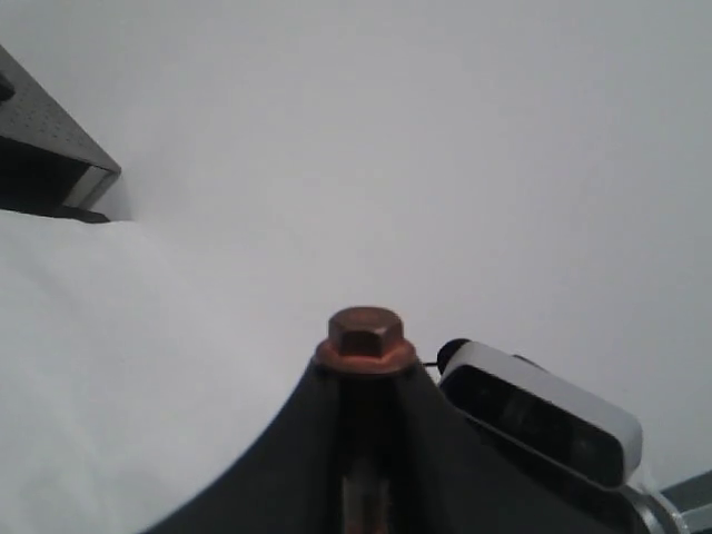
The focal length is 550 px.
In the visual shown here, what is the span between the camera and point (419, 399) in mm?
93

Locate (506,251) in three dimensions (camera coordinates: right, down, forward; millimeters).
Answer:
(193, 11, 705)

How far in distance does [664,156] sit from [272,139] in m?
0.509

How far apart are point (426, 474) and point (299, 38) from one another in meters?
0.773

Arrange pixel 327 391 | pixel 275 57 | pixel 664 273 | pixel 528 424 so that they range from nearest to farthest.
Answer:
1. pixel 327 391
2. pixel 528 424
3. pixel 664 273
4. pixel 275 57

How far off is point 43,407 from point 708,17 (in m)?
0.825

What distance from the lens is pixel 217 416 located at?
1.894 ft

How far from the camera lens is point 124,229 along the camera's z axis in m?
0.775

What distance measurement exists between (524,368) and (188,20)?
76.2 centimetres

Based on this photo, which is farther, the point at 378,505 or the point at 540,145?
the point at 540,145

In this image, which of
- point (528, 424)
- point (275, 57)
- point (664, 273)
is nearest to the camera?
point (528, 424)

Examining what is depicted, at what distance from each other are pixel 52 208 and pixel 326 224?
1.163ft

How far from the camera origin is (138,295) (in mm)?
664

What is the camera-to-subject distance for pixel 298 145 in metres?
0.766

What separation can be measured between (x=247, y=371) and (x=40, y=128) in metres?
0.409

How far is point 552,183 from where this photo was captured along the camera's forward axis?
701 millimetres

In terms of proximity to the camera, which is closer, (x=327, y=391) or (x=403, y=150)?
(x=327, y=391)

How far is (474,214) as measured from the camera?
714mm

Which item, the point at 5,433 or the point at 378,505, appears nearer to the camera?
the point at 378,505

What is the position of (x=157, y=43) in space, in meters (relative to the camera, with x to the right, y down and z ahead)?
(-0.294, -0.294, 0.817)

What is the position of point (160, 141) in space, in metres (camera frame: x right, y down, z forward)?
(-0.288, -0.149, 0.812)

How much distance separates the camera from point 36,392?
415 mm

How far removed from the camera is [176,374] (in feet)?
1.915
